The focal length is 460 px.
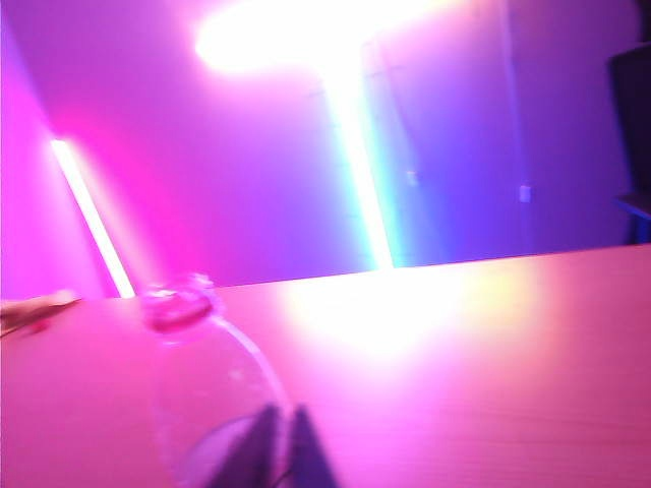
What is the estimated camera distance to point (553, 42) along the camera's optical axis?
1.584 metres

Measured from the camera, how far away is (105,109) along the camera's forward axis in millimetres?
2318

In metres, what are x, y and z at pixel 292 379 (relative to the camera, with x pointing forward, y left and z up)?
(0.540, 0.045, -0.160)

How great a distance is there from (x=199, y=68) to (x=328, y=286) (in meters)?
1.638

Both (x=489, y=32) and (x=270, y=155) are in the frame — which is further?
(x=270, y=155)

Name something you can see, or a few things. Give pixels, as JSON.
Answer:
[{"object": "bottle", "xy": [204, 386]}]

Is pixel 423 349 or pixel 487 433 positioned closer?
pixel 487 433

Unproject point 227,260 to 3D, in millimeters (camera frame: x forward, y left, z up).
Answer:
(2405, 541, -95)

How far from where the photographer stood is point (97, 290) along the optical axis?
8.271 ft

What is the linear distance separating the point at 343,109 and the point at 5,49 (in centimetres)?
166.6

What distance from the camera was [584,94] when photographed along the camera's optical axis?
5.256 ft

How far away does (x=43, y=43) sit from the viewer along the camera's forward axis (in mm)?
2294

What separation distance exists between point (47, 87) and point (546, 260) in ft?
8.565

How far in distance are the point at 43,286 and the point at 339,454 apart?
7.377 feet

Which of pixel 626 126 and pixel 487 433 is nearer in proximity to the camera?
pixel 487 433

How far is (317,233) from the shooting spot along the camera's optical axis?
2.152 metres

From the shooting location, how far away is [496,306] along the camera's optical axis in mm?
580

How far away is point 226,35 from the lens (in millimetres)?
1892
